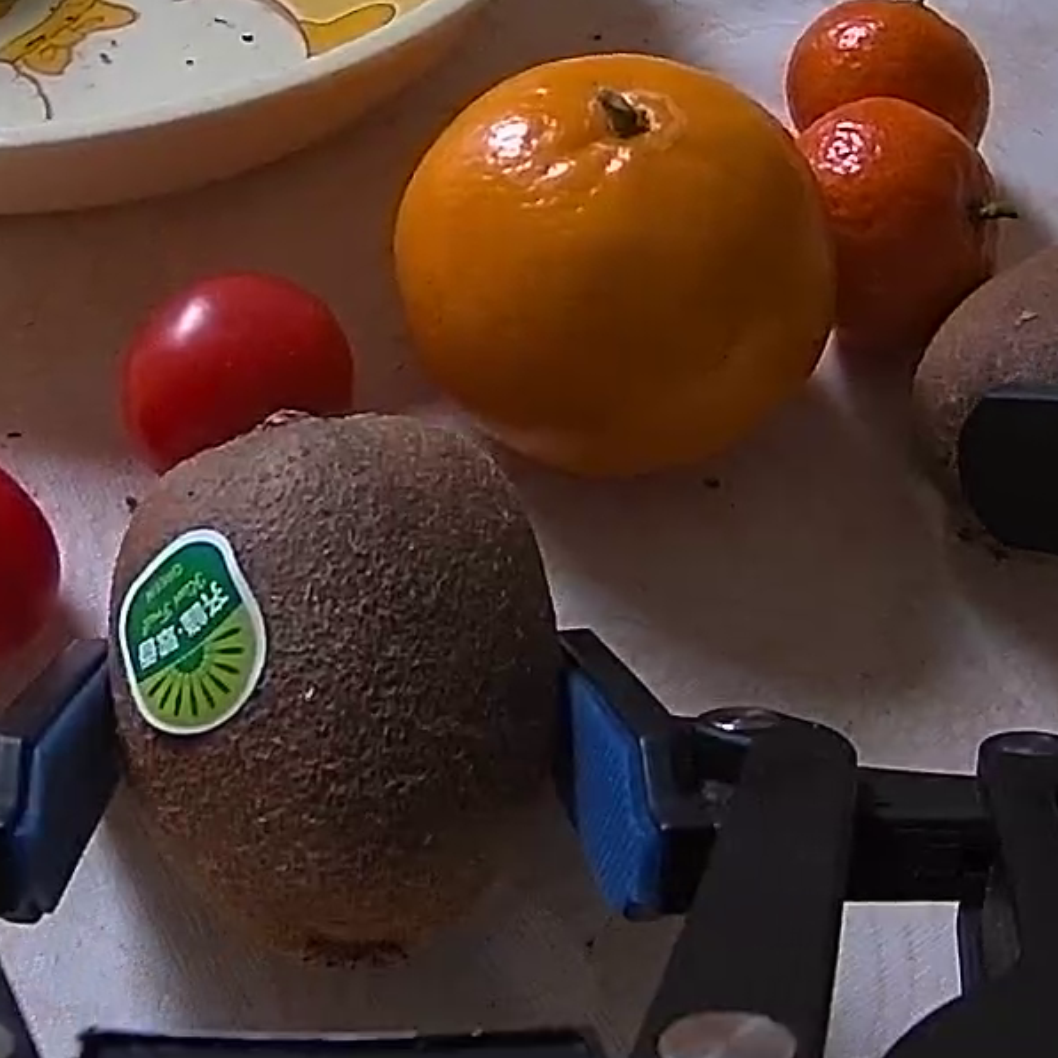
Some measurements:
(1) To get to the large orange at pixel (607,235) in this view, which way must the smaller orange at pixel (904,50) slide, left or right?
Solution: left
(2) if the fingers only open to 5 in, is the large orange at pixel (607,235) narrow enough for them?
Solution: yes
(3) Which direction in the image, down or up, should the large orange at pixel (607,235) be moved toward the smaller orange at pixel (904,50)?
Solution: up
